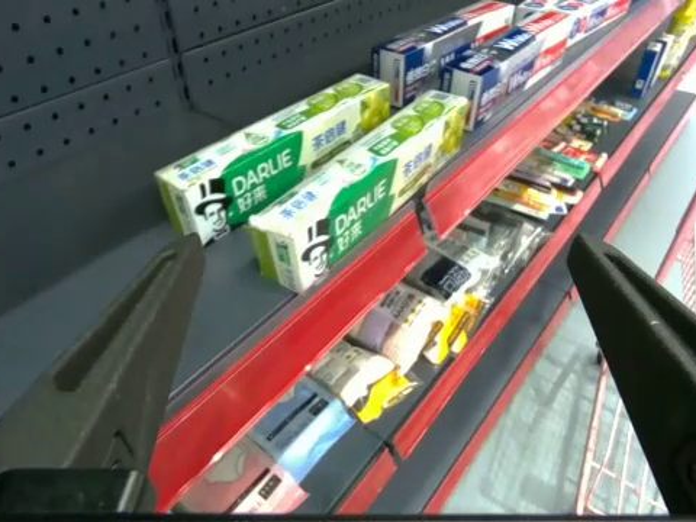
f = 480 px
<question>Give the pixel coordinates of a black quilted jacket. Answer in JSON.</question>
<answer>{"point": null}</answer>
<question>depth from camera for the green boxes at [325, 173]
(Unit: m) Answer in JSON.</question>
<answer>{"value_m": 0.313}</answer>
